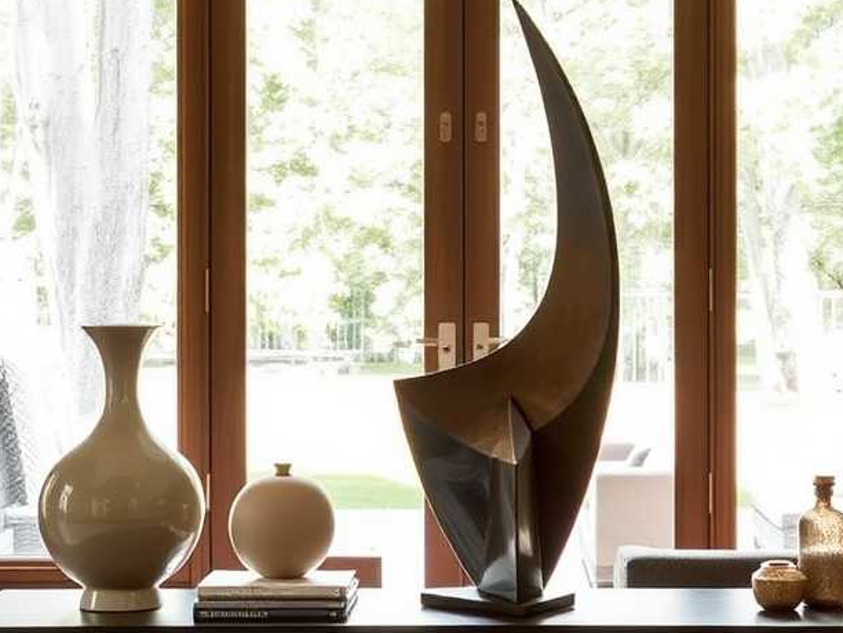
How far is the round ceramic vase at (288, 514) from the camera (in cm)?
325.8
